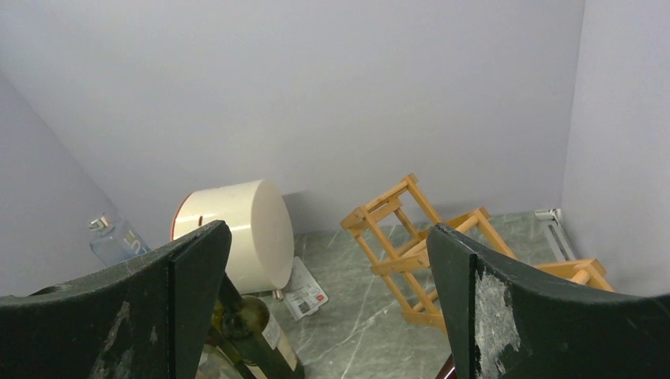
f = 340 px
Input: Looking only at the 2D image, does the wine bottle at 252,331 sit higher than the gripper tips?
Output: No.
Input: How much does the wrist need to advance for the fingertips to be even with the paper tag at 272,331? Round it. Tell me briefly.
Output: Something like 3 inches.
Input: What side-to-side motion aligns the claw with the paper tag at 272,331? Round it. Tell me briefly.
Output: 4 inches left.
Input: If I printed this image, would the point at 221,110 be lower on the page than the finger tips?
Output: No.
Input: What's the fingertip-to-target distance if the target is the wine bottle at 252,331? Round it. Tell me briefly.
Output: roughly 16 inches
